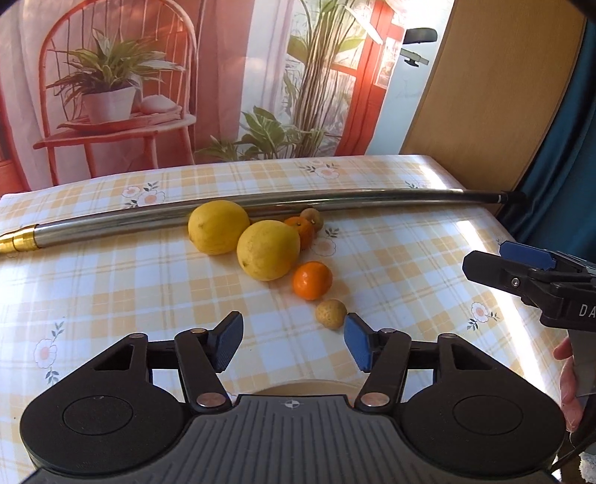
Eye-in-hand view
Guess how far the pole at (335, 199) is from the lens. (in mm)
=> Approx. 349mm
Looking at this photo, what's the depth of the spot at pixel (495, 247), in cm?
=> Approx. 38.5cm
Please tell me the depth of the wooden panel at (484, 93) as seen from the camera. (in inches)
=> Approx. 17.1in
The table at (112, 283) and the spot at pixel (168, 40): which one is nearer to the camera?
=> The table at (112, 283)
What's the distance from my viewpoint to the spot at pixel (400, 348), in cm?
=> Approx. 8.6cm
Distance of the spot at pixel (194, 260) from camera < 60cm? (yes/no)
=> Yes
